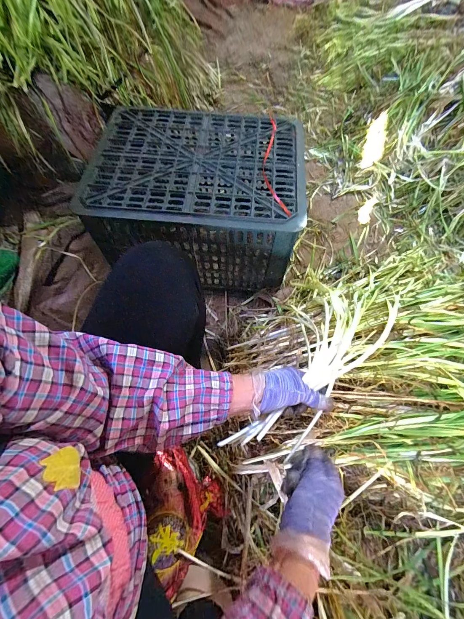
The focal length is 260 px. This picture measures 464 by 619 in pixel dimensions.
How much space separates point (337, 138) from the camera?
1.068 m

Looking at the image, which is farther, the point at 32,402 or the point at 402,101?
the point at 402,101

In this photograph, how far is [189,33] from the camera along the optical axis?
0.957m

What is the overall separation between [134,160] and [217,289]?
385 mm

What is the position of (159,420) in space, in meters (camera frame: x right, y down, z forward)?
(-0.089, 0.138, 0.320)

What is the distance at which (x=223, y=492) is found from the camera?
54.0 cm

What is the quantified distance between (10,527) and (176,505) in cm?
36.1

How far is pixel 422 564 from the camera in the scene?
0.524 metres

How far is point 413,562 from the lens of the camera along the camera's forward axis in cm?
51.3

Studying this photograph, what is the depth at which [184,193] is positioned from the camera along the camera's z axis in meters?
0.554

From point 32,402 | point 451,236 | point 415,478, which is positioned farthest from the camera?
point 451,236

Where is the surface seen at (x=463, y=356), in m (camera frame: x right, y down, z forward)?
(0.493, 0.101, 0.549)

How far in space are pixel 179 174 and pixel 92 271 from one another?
0.438 metres

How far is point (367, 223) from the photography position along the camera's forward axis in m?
0.918

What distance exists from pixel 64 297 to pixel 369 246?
3.260 ft

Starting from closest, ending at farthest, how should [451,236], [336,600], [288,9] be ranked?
[336,600], [451,236], [288,9]

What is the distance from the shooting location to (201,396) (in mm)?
350

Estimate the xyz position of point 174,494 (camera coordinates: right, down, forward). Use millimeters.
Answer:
(-105, 336, 470)

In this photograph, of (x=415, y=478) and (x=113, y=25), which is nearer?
(x=415, y=478)

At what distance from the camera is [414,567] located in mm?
512

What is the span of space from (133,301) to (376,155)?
1035 millimetres

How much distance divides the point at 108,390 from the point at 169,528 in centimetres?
32.8

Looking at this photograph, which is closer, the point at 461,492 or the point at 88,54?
the point at 461,492
